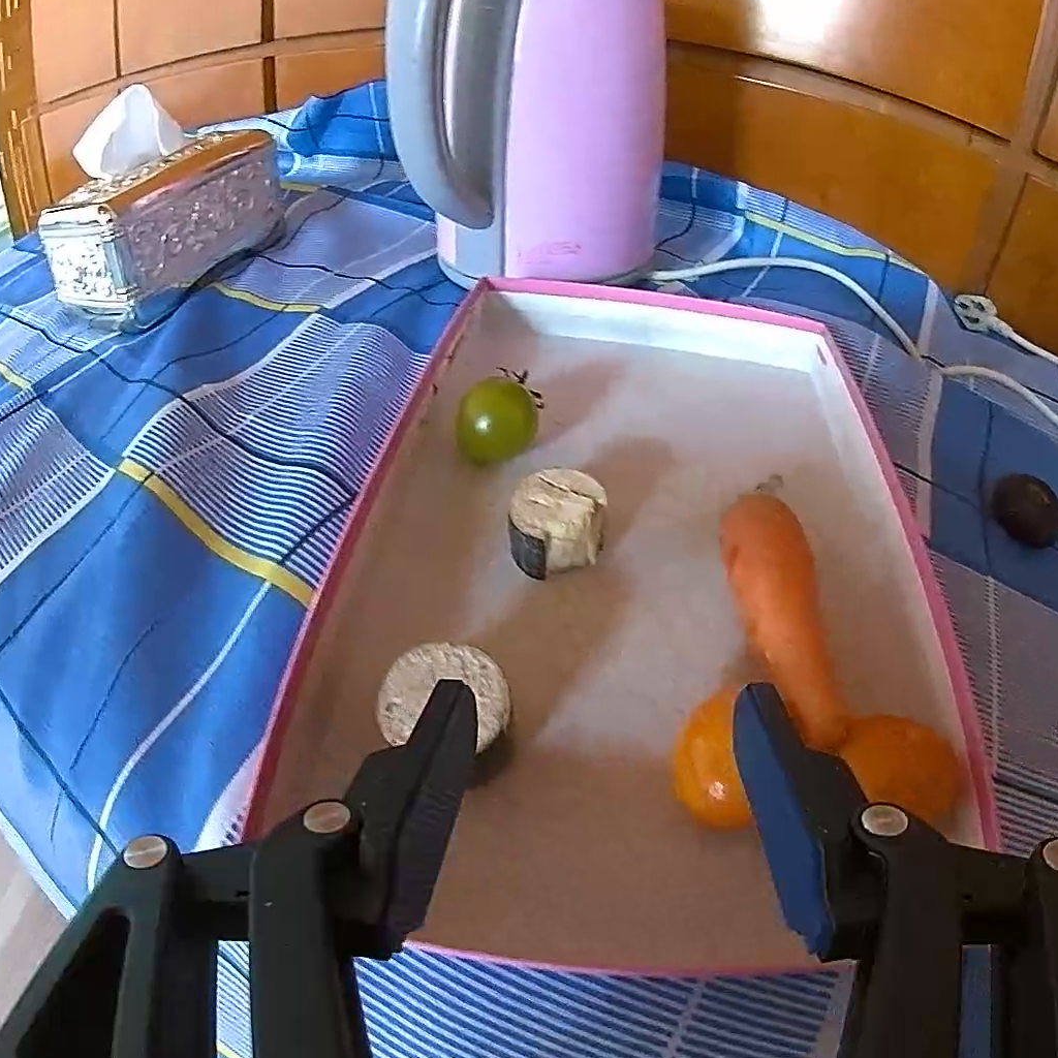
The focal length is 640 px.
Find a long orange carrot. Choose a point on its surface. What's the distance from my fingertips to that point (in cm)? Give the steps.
Where the fingertips would meet: pixel (600, 694), depth ~ 13.1 cm
Long orange carrot: pixel (765, 547), depth ~ 20.1 cm
Forward = object depth - fingertip depth = 20.1 - 13.1 = 7.0 cm
Right of the fingertips ~ 5.3 cm
Down from the fingertips ~ -2.9 cm
Distance = sqrt(forward**2 + right**2 + down**2) = sqrt(7.0**2 + 5.3**2 + (-2.9)**2) = 9.2 cm
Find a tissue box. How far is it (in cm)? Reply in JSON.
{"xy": [128, 244], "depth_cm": 29.2}
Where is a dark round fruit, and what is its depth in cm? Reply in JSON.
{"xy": [1023, 504], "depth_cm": 26.6}
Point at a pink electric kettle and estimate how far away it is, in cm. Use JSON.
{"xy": [524, 20], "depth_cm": 24.1}
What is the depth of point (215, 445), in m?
0.249
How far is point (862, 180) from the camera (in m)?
0.432
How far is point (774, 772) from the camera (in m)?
0.092
